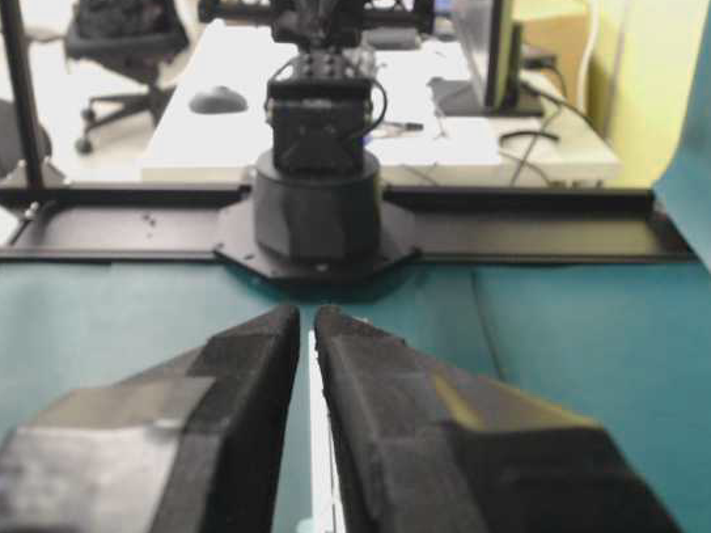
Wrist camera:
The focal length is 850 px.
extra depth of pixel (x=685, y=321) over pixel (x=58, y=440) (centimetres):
65.2
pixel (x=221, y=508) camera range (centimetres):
7.7
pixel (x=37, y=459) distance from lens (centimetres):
7.9
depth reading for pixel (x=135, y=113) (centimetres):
337.6
